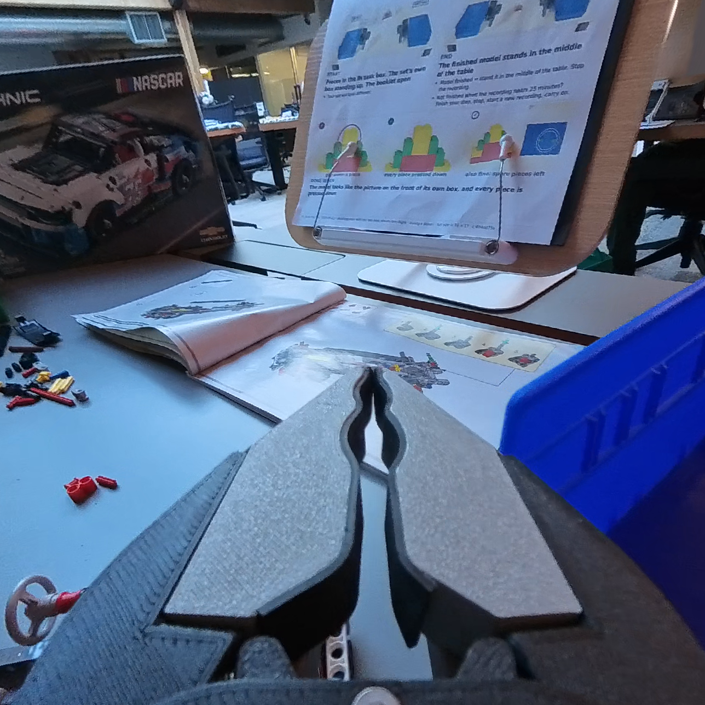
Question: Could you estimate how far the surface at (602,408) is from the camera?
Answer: 6.4 in

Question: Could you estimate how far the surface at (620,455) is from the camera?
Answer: 7.2 in

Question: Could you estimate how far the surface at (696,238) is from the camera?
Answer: 75.9 in

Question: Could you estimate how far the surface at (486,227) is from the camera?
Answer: 15.0 in

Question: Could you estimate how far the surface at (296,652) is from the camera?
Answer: 2.6 in

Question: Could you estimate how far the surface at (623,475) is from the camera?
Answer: 7.4 in

